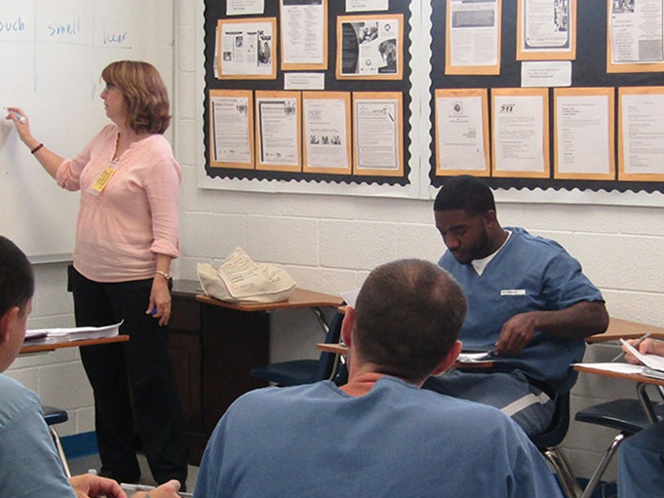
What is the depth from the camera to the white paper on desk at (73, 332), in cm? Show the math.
Edge pixels: (24, 337), (119, 329)
Real span parallel to the image plane ≈ 29.1 cm
Apparent span = √((119 − 24)² + (337 − 329)²) = 95 px
Focal length ≈ 1180 px
Distance from the camera = focal length × real span / apparent span = 1180 × 29.1 / 95 = 361.5 cm
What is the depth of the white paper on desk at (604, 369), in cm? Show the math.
Edge pixels: (574, 369), (643, 369)
Real span parallel to the image plane ≈ 19.3 cm
Apparent span = 643 − 574 = 69 px
Distance from the camera = focal length × real span / apparent span = 1180 × 19.3 / 69 = 330.1 cm
